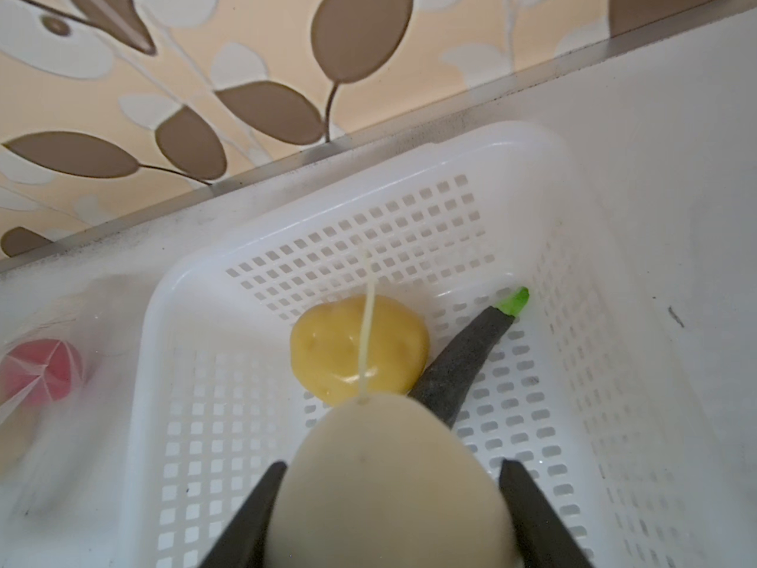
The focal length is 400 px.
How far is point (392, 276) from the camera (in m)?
0.28
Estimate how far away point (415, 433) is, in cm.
8.2
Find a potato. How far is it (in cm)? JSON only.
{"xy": [391, 536], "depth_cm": 6.8}
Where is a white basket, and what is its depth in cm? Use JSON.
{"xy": [473, 216], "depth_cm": 24.0}
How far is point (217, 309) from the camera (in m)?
0.27
